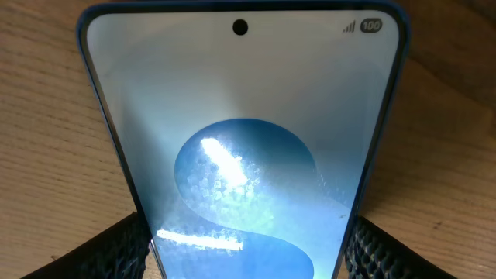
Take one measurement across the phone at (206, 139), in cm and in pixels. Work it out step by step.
Real size ~ 8.0 cm
Edge pixels: (113, 139), (377, 139)
Apparent size = 377 - 113 = 264 px
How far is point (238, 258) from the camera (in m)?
0.100
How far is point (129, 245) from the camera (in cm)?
8.1
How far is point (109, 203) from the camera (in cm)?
10.0
